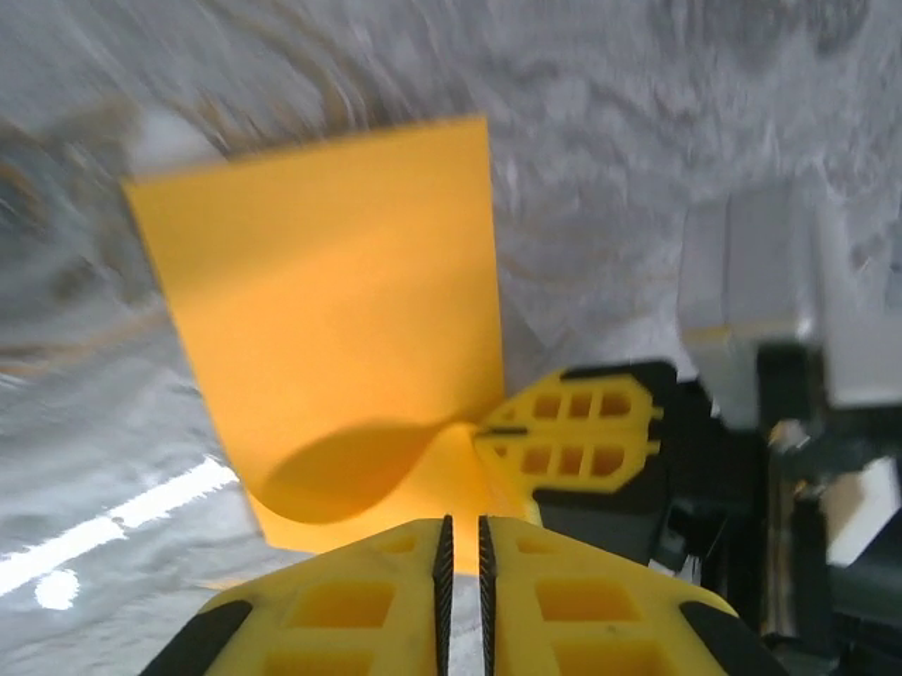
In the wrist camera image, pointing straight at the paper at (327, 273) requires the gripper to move up.
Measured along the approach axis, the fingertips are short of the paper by 0.075 m.
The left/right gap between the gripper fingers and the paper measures 0.038 m to the left.
